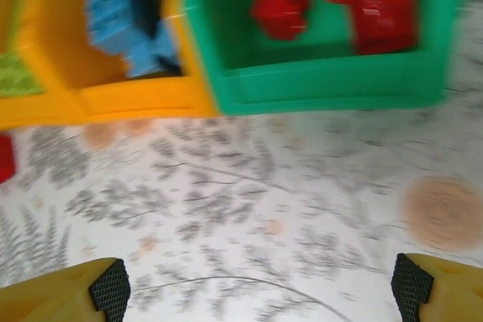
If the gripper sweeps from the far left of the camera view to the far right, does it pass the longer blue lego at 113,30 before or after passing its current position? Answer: Before.
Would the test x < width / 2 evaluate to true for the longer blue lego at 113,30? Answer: Yes.
